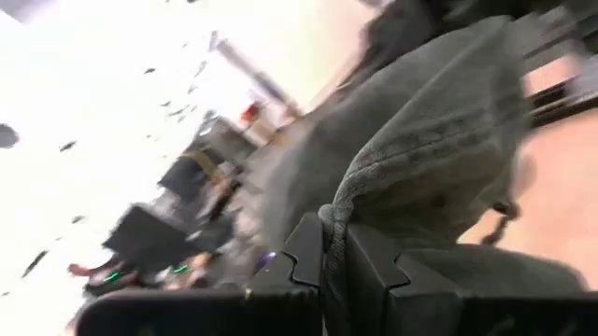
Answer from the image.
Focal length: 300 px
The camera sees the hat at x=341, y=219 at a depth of 10 cm.
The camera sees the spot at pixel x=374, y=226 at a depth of 10 cm.
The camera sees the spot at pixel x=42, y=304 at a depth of 266 cm.
